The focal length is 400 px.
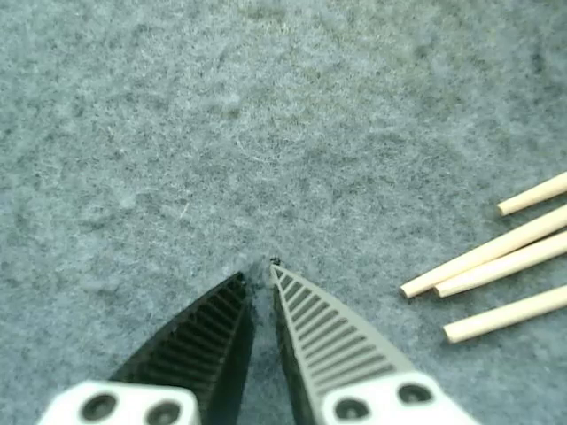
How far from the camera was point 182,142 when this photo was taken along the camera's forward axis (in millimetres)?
139

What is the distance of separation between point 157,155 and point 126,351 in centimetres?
6.7

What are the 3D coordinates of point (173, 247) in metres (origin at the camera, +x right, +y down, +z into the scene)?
(-0.037, 0.012, 0.137)

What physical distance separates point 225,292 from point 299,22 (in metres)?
0.09

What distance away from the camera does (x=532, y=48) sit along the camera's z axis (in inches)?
5.20

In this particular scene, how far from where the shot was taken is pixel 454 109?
5.22 inches

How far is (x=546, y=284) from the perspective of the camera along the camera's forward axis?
0.416 ft

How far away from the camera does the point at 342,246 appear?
13.2cm

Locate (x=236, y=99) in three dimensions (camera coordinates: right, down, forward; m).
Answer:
(-0.016, -0.039, 0.139)

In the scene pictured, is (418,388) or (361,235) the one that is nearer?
(418,388)

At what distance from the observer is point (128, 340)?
13.5 centimetres

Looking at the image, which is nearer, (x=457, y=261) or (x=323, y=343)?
(x=323, y=343)

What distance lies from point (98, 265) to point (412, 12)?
137 mm

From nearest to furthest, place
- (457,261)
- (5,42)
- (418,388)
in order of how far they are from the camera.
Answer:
(418,388) → (457,261) → (5,42)

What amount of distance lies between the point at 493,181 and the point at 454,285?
0.120 feet

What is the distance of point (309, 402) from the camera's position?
0.255 ft

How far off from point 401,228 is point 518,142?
0.05 metres

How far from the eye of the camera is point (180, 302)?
13.5cm

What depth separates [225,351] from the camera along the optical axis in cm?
9.5

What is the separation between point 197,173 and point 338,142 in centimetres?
5.0

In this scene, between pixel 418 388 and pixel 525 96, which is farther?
pixel 525 96

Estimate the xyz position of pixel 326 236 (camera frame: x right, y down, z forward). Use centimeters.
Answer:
(1.5, 0.8, 13.3)

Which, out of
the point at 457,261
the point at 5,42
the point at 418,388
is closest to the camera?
the point at 418,388
